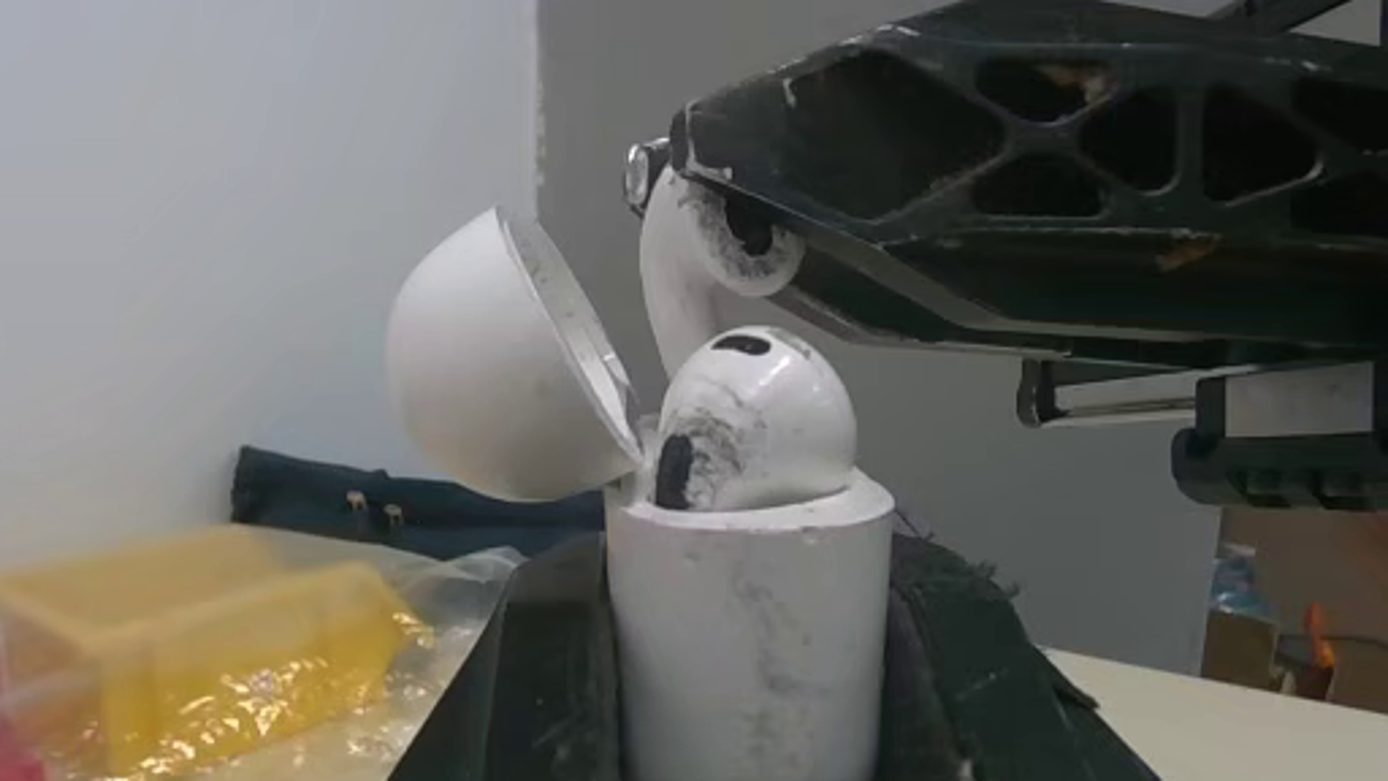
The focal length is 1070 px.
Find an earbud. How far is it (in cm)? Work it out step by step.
Pixel: (757, 424)
Opposite edges: (660, 420), (852, 420)
Span in the image = 852 − 660 = 192 px
True span ≈ 1.3 cm
Distance from the camera = focal length × true span ÷ span in the image = 1070 × 1.3 ÷ 192 = 7.2 cm
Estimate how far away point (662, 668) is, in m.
0.074
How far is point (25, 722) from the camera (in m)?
0.393
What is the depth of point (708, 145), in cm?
7.8
